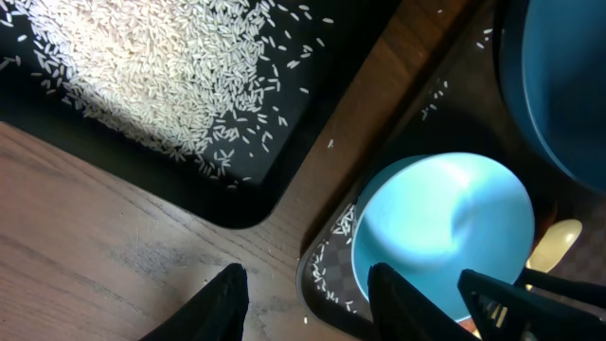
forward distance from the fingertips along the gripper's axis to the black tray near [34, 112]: 105 mm
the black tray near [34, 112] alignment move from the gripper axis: Left: 158 mm; up: 25 mm
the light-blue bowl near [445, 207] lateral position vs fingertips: Right: 107 mm
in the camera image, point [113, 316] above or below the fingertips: Below
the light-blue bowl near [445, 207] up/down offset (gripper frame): Down: 55 mm
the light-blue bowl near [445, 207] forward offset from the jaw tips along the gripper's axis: 127 mm
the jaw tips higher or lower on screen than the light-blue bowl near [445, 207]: Lower
